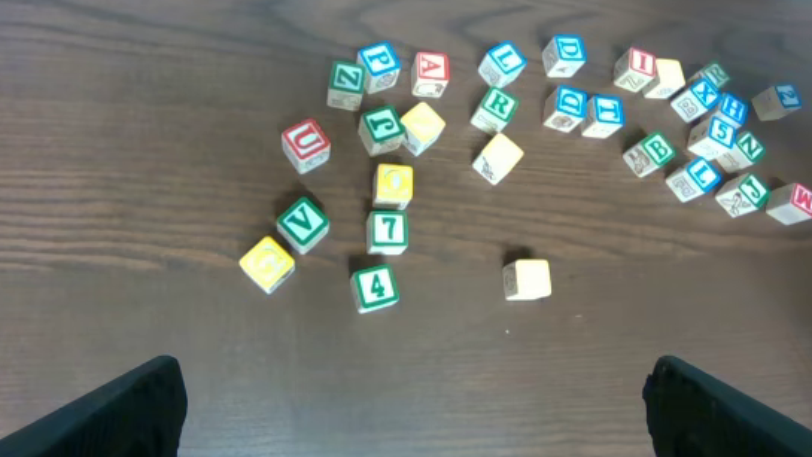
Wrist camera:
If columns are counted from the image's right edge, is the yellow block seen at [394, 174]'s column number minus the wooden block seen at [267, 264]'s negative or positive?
negative
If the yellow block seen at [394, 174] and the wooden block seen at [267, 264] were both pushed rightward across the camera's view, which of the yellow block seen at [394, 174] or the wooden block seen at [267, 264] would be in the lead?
the yellow block
